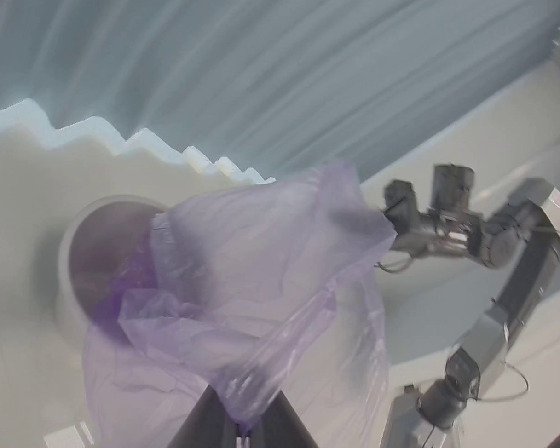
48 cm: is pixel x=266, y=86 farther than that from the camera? Yes
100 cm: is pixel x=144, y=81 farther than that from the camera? No
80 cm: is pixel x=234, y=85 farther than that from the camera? No
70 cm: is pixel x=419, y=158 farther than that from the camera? Yes
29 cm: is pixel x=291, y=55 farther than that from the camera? Yes
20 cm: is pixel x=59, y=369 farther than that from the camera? Yes
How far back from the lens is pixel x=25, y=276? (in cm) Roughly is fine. 26
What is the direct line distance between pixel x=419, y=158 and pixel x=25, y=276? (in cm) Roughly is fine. 218
